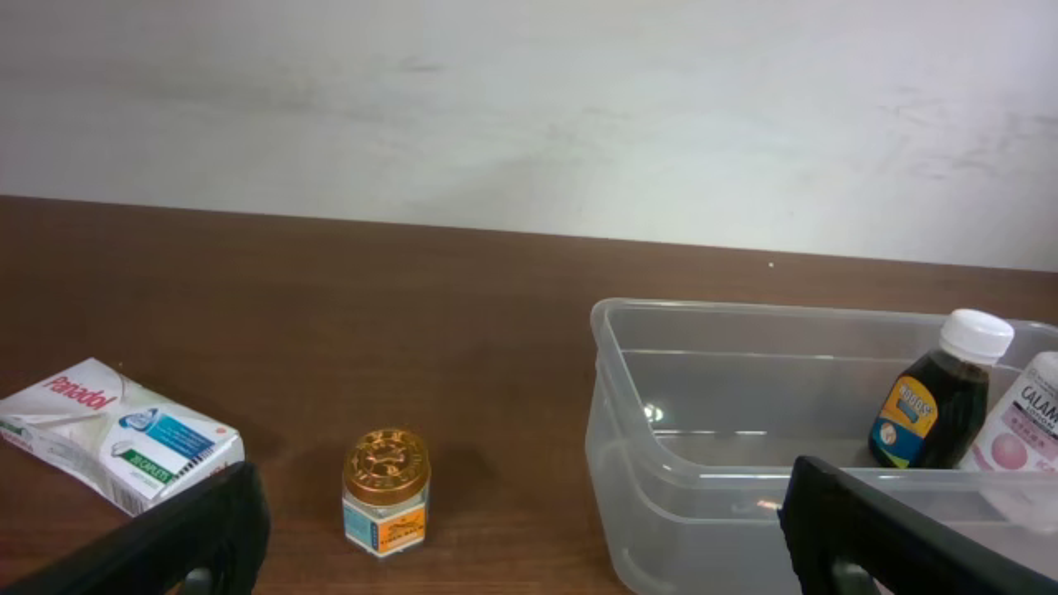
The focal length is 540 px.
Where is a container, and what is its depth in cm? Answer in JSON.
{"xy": [739, 387], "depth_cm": 34.8}
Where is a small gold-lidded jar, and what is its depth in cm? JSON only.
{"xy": [387, 460], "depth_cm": 24.7}
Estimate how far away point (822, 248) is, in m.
0.684
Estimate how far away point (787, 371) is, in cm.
34.5
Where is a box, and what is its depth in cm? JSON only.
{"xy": [141, 447], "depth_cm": 25.7}
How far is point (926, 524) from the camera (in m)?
0.068
